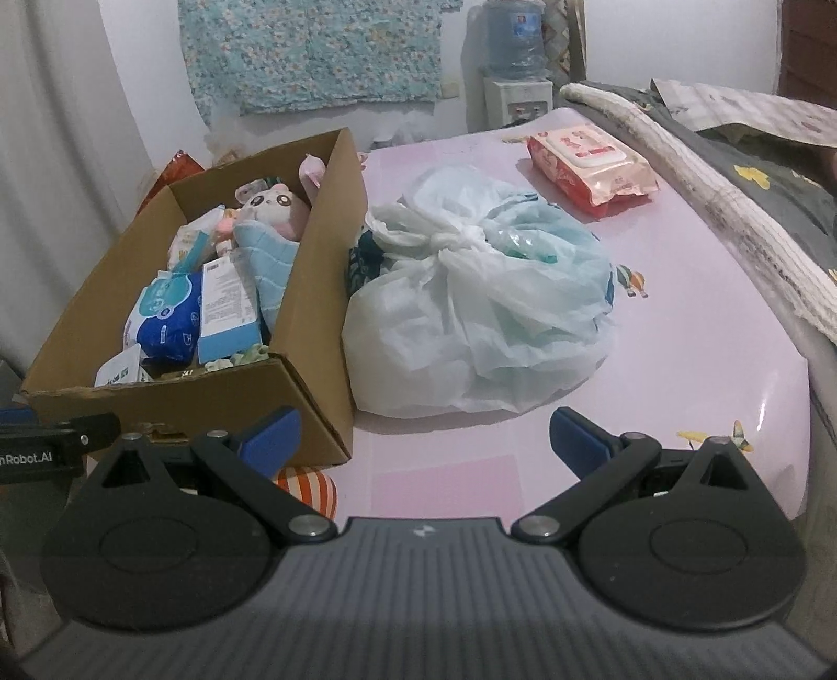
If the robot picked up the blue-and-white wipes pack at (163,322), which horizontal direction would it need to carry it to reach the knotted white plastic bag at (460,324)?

right

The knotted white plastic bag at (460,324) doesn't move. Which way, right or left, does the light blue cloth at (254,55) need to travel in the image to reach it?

right

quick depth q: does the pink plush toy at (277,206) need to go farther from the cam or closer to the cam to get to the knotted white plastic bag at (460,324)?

closer

